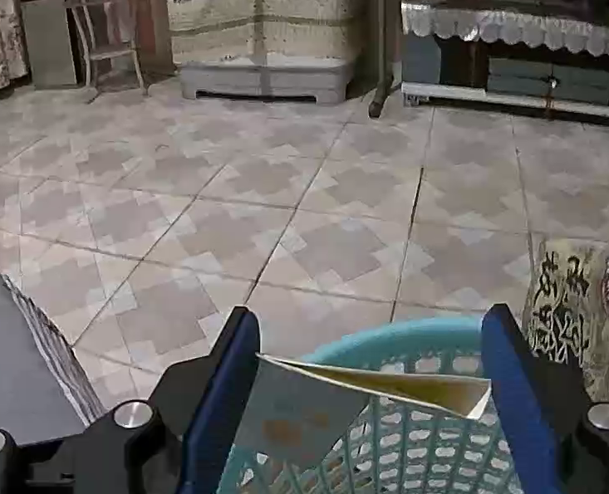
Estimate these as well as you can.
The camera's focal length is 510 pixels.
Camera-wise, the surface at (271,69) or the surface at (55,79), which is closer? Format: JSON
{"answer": "surface at (271,69)"}
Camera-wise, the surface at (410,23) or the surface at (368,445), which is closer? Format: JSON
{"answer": "surface at (368,445)"}
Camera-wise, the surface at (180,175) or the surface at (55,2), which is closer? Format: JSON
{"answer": "surface at (180,175)"}
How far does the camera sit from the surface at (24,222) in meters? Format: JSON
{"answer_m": 1.36}
